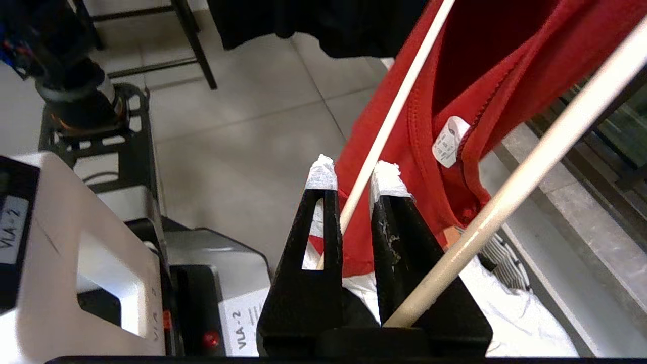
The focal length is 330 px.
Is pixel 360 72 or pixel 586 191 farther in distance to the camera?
pixel 360 72

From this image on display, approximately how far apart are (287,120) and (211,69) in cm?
40.1

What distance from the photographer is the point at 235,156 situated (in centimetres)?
107.3

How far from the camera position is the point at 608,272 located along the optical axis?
24.23 inches

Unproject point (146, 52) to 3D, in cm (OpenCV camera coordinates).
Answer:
(-72.4, -51.9, 131.2)

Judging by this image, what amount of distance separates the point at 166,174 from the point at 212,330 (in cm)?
60.3

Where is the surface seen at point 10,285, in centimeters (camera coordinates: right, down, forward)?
(-16.3, 5.4, 16.7)

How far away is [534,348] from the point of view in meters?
0.457

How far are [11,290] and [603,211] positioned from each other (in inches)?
35.54

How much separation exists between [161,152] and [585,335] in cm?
125.3

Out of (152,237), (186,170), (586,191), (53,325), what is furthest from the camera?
(186,170)

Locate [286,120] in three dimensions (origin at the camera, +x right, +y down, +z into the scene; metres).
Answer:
(-0.141, -0.220, 1.176)

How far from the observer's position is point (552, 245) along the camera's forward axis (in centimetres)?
73.9

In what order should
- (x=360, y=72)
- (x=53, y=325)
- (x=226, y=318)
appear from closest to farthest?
1. (x=53, y=325)
2. (x=226, y=318)
3. (x=360, y=72)

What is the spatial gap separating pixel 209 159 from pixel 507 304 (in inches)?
35.46

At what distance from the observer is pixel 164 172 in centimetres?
101.6

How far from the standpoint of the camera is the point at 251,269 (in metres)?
0.628

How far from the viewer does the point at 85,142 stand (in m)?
0.497

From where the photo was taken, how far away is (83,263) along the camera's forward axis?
0.289 m

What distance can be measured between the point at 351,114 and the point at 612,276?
34.38 inches

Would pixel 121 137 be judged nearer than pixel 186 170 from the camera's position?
Yes

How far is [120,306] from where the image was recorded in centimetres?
37.6

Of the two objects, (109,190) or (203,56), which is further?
(203,56)
